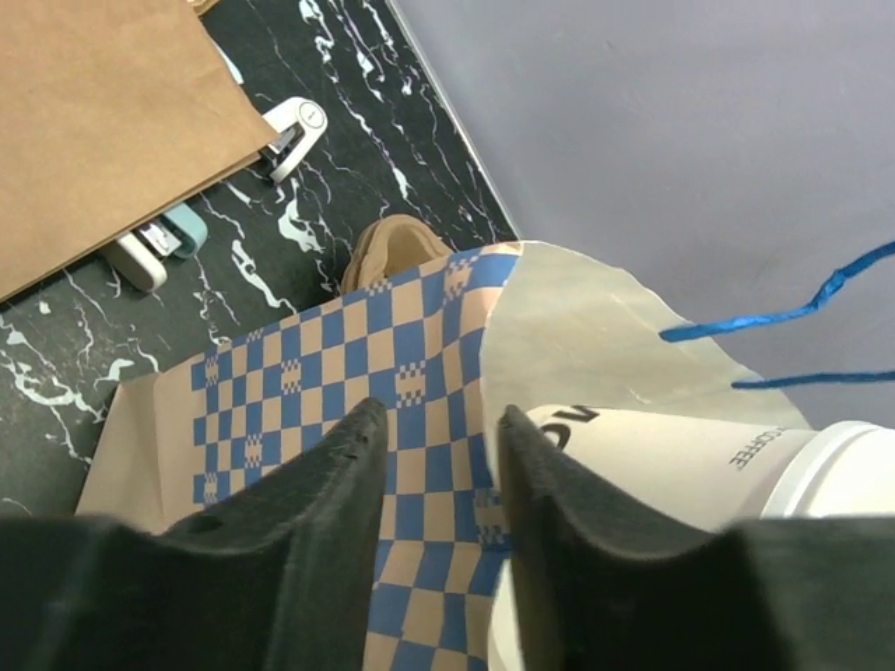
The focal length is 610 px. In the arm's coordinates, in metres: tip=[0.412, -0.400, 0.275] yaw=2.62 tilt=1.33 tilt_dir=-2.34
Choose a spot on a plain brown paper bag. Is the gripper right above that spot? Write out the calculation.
Plain brown paper bag: at (62, 115)
Where the gripper would land: (217, 463)
Error right in the image ≈ -0.068 m
Error up in the image ≈ 0.172 m
Image right, in the arm's axes = (cos(yaw), sin(yaw)) = (cos(2.62), sin(2.62)) = (-0.867, 0.498)
Image up, in the arm's axes = (-sin(yaw), cos(yaw)) = (-0.498, -0.867)
Move = error right × image right + error up × image up = -0.068 × (-0.867, 0.498) + 0.172 × (-0.498, -0.867) = (-0.027, -0.183) m
Target = tip + move = (0.412, -0.400) + (-0.027, -0.183) = (0.385, -0.583) m
Distance to move = √((-0.027)² + (-0.183)²) = 0.185 m
Lined up (within 0.02 m)? 0.185 ≥ 0.02, so no
